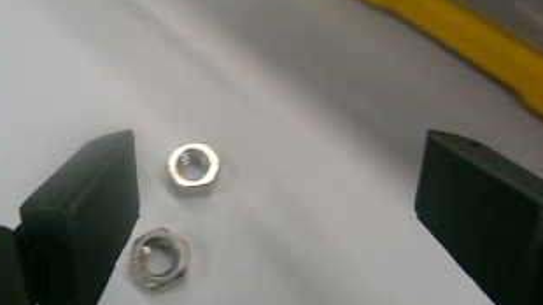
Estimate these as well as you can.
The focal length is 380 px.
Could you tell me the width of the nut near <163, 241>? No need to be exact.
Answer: About 21 millimeters
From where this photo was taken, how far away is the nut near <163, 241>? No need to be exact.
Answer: About 152 millimeters
